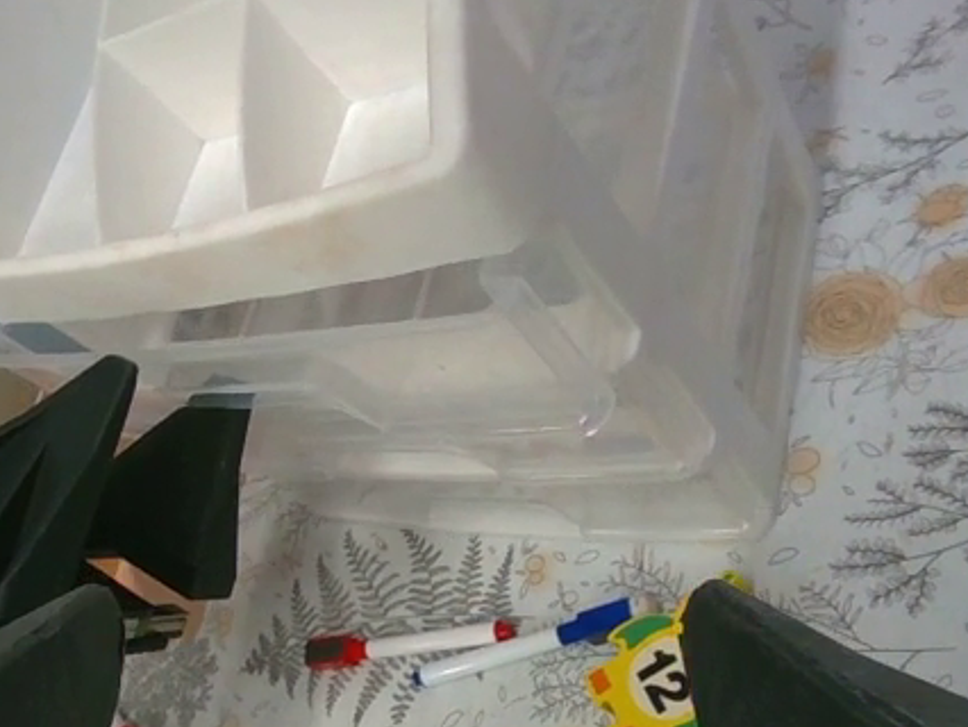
gripper lateral delta to the blue-capped marker at 607,616 (millimeters; use signs: + is right): +80
the blue-capped marker at 607,616 distance along gripper axis (millimeters): 126
